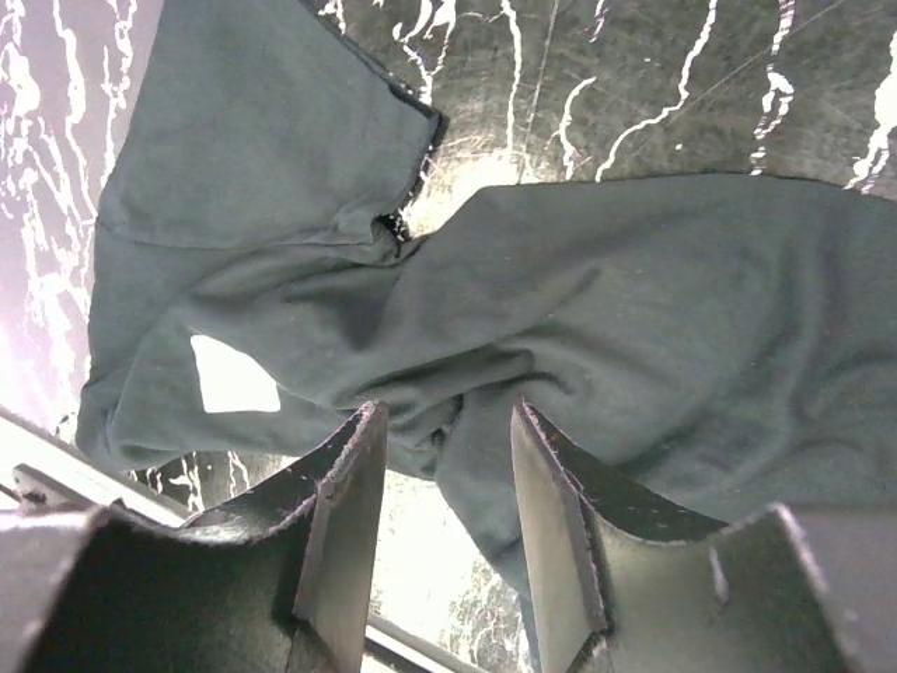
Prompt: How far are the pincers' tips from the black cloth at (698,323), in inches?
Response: 5.4 in

